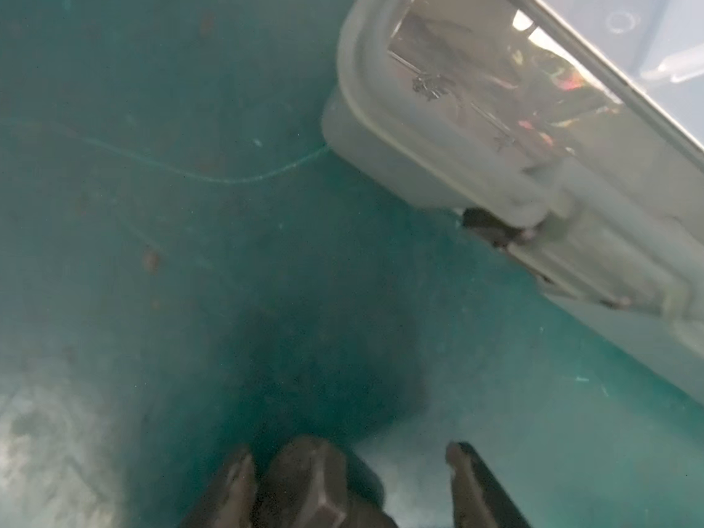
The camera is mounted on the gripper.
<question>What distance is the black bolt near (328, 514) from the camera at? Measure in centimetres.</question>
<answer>About 8.4cm</answer>
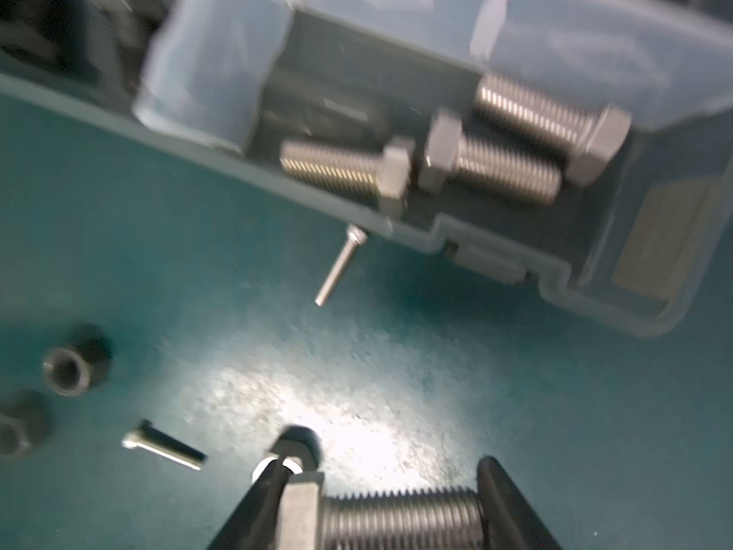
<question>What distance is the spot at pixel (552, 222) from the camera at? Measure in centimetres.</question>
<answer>About 13.8cm</answer>
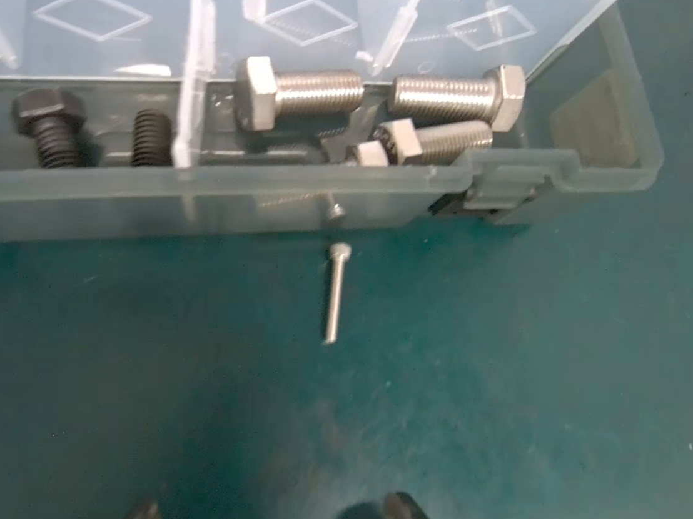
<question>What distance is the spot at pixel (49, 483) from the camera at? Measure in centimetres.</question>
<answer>About 11.8cm</answer>
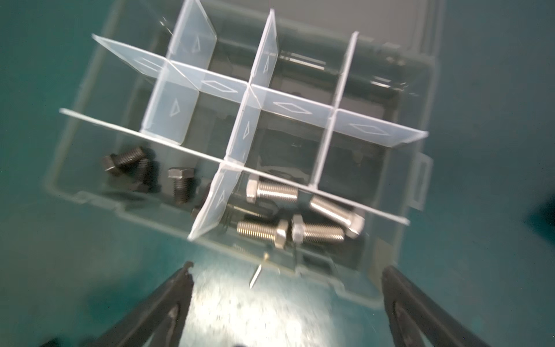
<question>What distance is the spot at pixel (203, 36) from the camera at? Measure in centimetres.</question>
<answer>About 19.2cm</answer>
